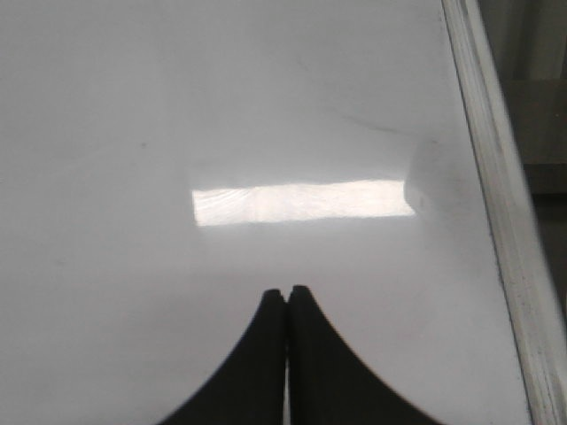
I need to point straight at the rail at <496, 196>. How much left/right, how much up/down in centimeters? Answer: right: 10cm and up: 0cm
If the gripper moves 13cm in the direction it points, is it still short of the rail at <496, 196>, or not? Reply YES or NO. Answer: NO
